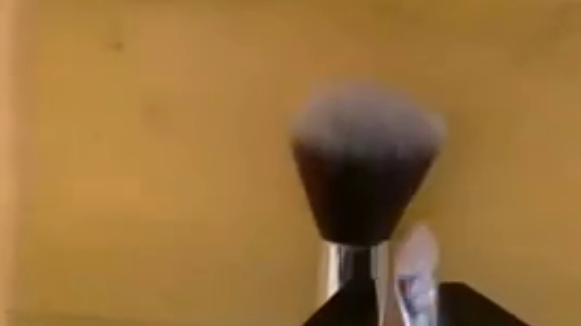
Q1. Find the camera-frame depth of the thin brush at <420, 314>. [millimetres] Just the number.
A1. 124

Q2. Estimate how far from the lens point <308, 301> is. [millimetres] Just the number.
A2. 129

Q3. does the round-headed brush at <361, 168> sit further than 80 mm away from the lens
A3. Yes.

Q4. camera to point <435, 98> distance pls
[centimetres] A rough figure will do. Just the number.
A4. 12

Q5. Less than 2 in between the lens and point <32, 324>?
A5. No.

